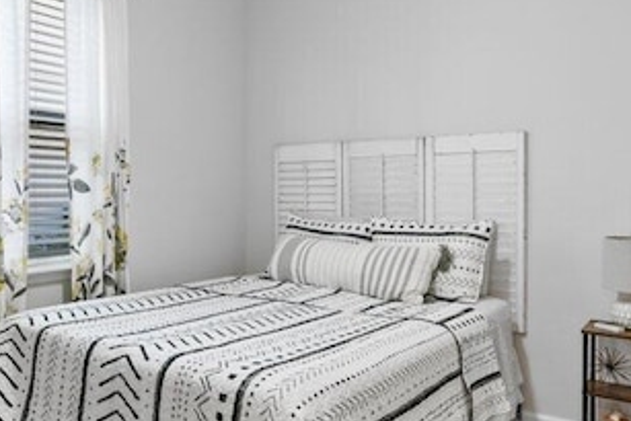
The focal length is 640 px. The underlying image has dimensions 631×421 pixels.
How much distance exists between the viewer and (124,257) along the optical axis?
3.11 m

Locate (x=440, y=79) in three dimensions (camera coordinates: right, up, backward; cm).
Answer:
(64, 70, -349)

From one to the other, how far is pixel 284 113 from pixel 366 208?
2.68 feet

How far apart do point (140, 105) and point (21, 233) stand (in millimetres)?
1061

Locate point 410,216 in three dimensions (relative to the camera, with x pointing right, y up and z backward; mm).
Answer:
(482, -26, -3554)

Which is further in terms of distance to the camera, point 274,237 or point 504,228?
point 274,237

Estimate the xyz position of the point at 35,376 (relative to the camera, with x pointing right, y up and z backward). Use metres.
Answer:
(-0.99, -0.59, -2.18)

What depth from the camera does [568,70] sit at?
318cm

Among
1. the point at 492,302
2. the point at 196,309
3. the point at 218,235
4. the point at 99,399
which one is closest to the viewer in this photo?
the point at 99,399

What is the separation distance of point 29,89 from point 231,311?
132 cm

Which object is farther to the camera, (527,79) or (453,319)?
(527,79)

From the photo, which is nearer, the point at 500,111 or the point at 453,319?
the point at 453,319

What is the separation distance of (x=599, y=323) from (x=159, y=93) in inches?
94.0

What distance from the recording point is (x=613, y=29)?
308 cm

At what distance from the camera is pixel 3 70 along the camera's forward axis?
2531 millimetres

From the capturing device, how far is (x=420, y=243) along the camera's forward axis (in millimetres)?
3226

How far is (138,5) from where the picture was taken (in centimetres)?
331

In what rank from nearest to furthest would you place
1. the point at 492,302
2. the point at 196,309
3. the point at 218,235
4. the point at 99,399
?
the point at 99,399, the point at 196,309, the point at 492,302, the point at 218,235

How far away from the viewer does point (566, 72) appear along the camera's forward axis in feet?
10.4

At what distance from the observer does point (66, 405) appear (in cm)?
208

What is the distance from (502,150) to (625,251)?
0.76m

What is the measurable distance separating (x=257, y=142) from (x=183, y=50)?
79cm

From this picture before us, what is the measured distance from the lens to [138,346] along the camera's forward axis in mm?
2025
